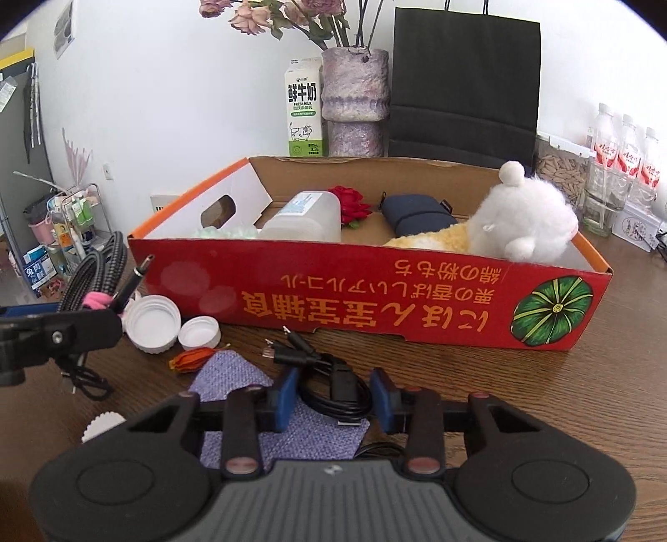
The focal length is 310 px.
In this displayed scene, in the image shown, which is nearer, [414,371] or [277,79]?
[414,371]

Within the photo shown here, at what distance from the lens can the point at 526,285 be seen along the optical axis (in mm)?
151

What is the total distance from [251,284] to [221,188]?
166mm

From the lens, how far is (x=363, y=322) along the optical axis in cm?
18.9

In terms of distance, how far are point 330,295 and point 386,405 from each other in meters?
0.092

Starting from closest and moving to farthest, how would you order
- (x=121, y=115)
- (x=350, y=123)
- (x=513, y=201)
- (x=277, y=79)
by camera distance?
(x=513, y=201), (x=350, y=123), (x=277, y=79), (x=121, y=115)

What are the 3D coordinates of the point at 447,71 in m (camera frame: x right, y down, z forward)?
(0.185, -0.377, 0.379)

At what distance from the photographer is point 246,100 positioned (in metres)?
0.664

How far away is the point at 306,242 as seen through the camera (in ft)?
0.516

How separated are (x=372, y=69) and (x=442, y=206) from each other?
0.335 metres

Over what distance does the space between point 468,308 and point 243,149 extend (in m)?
0.800

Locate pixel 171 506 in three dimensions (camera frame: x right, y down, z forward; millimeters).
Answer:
(-28, 36, 40)

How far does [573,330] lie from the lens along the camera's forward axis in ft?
0.544

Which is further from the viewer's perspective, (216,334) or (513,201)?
(216,334)

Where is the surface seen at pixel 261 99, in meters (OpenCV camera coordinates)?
(-0.184, -0.511, 0.648)

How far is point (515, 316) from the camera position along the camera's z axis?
167 millimetres

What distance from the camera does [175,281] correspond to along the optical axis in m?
0.193

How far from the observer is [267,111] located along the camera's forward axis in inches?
26.14

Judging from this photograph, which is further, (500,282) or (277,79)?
(277,79)

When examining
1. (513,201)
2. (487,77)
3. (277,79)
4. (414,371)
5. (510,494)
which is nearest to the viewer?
(510,494)

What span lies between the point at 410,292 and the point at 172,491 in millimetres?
150

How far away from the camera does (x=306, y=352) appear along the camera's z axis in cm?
16.1
